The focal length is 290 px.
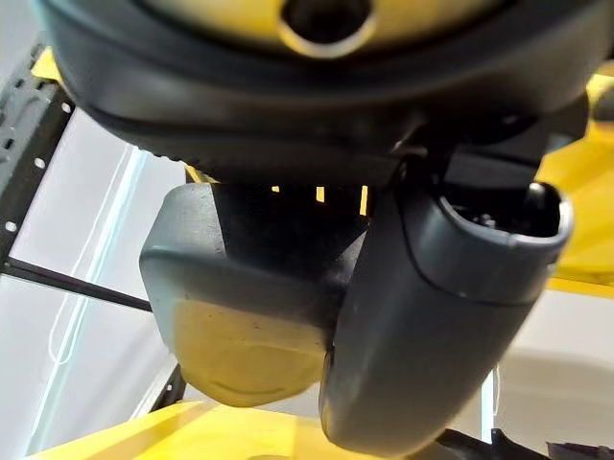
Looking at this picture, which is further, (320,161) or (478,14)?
(320,161)

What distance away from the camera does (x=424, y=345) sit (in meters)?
0.069

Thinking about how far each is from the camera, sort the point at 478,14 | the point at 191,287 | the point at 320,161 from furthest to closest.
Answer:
the point at 191,287, the point at 320,161, the point at 478,14

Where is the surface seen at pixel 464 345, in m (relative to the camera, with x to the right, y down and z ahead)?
(0.034, 0.024, 0.068)

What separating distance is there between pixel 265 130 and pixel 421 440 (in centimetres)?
10.0

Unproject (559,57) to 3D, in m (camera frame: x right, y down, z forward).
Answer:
(0.038, -0.030, 0.046)

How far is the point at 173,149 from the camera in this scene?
0.067 metres

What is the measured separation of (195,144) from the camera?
6.4 cm

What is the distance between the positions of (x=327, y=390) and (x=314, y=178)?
71 mm

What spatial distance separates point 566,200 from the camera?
2.51 inches

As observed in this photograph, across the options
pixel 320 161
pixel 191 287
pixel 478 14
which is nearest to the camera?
pixel 478 14

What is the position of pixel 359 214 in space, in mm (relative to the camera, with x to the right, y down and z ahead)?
(13, -9, 98)

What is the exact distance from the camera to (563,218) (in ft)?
0.200

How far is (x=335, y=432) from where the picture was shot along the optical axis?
97 millimetres

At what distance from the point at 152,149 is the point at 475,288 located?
7.9 centimetres

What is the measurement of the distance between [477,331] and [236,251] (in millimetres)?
67

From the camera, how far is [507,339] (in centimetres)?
6.7

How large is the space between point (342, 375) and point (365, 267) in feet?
0.117

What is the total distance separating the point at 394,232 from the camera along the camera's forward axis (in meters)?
0.066

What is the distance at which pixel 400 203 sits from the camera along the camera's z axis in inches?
2.56

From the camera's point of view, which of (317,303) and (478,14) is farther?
(317,303)

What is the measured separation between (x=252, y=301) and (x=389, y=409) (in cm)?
5.1

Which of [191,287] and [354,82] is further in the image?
[191,287]
